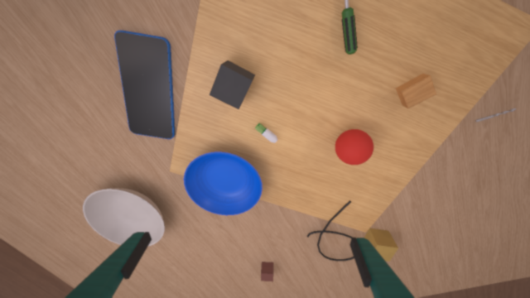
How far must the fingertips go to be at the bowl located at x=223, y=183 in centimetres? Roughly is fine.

About 34 centimetres from the bowl located at x=223, y=183.

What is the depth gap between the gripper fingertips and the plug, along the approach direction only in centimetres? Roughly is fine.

Roughly 26 centimetres ahead of the tips.

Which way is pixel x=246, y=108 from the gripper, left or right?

Looks like left.

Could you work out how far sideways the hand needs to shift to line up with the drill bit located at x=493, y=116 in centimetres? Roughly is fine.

Just about 35 centimetres right.

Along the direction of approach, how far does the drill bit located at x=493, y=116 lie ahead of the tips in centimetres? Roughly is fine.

About 27 centimetres, forward only.

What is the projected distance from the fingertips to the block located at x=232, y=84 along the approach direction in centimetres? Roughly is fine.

Close to 23 centimetres.

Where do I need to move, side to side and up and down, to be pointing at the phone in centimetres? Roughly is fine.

I'd say 18 centimetres left and 0 centimetres up.

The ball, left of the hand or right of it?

Right, as far as I can tell.

